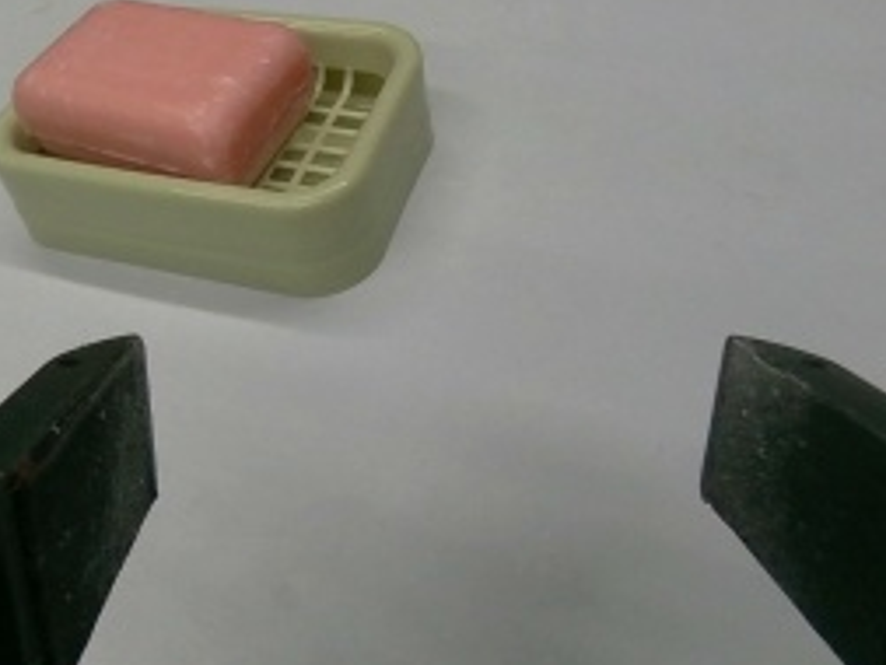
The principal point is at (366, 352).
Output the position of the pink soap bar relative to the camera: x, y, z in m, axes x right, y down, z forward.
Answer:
(-0.055, -0.072, 0.206)
